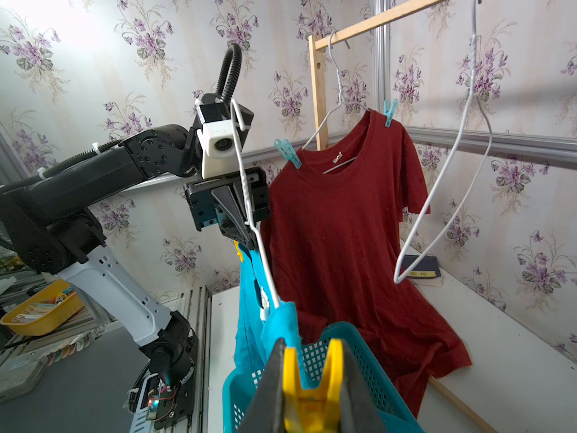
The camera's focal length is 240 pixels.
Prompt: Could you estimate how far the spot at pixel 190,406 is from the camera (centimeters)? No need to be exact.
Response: Approximately 53 centimeters.

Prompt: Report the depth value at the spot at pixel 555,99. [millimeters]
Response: I'd say 398 millimeters.

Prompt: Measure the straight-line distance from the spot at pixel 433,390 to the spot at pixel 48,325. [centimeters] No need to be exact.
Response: Straight line: 109 centimeters.

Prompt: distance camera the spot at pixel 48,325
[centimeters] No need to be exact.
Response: 83 centimeters, roughly.

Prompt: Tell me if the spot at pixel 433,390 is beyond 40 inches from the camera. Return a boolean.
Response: False

